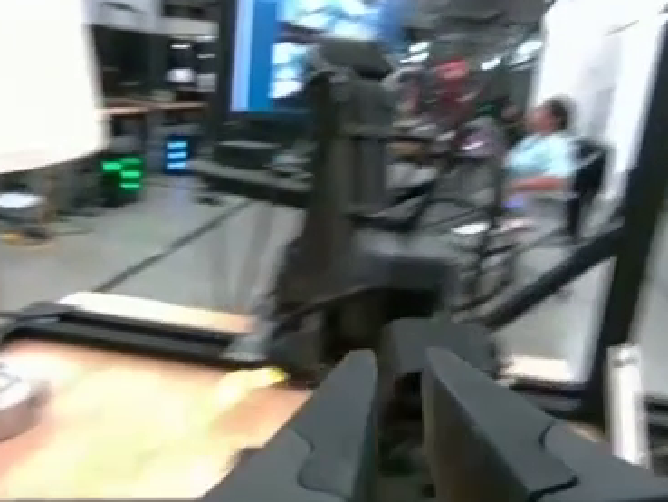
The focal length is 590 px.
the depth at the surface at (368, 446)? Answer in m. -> 0.07 m
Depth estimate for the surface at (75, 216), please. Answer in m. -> 4.88 m
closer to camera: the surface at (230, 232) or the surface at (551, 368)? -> The surface at (551, 368)
